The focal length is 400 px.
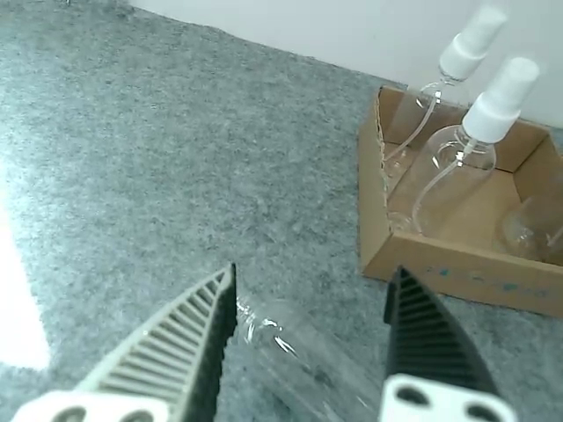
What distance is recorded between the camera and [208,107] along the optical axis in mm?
395

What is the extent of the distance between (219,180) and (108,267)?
11.6 cm

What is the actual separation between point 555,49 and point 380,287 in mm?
397

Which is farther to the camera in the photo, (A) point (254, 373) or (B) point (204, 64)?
(B) point (204, 64)

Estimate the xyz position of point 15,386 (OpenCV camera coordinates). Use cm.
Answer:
(-14.8, 9.5, 22.0)

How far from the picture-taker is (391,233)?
0.276 metres

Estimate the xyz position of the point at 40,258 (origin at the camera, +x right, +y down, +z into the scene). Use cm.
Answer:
(-16.2, 2.8, 26.9)

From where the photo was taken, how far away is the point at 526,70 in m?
0.223

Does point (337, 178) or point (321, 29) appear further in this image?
point (321, 29)

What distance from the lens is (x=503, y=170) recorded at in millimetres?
442

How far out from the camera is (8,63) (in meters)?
0.384

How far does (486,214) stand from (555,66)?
0.250 m

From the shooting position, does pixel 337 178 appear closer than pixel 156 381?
No

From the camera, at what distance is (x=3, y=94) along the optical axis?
0.357 m

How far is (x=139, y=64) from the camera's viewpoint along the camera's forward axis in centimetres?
41.5

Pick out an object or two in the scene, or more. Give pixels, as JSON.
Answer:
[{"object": "uncapped clear bottle", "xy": [290, 347]}]

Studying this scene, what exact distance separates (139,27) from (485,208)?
42.5 centimetres

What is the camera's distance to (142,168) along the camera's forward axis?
0.333 metres
